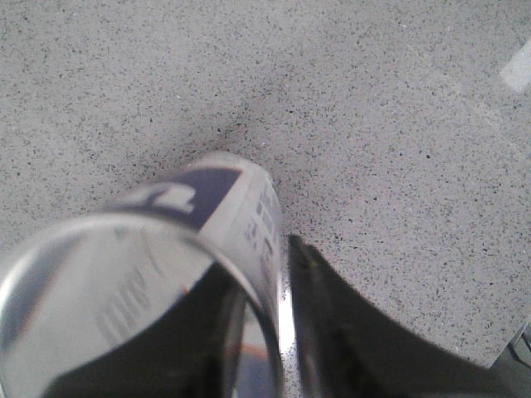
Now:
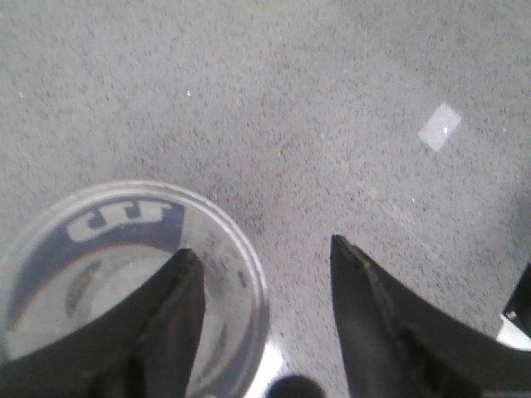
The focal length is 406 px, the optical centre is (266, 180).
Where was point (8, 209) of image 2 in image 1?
[96, 89]
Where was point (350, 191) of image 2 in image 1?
[432, 85]
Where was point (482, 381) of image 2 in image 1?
on the gripper
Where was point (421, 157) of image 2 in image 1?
[516, 52]
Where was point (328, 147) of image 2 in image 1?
[410, 38]
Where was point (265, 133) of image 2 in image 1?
[342, 21]
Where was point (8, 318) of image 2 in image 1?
moved
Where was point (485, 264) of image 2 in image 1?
out of view
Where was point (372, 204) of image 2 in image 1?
[455, 99]
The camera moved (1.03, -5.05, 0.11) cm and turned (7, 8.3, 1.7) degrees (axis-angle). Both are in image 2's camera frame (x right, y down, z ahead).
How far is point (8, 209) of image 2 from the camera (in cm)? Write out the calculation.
In image 1: (96, 89)
Lens distortion: small
Corrected for the turn = (96, 89) rotated by (-7, -8.3, -1.7) degrees = (24, 141)
Shift in y = 141 - 209 = -68 px
Pixels from centre = 141 - 180 = -39 px
Depth = (focal length * move down - pixels from centre * move ahead) / shift = (406 * (-5.05) - (-39) * 0.11) / (-68) = (-2050.3 - (-4.29)) / (-68) = -2046.01 / (-68) = 30.1 cm
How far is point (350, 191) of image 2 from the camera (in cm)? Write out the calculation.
In image 1: (432, 85)
Lens distortion: small
Corrected for the turn = (432, 85) rotated by (-7, -8.3, -1.7) degrees = (362, 136)
Shift in y = 136 - 191 = -55 px
Pixels from centre = 136 - 180 = -44 px
Depth = (focal length * move down - pixels from centre * move ahead) / shift = (406 * (-5.05) - (-44) * 0.11) / (-55) = (-2050.3 - (-4.84)) / (-55) = -2045.46 / (-55) = 37.2 cm
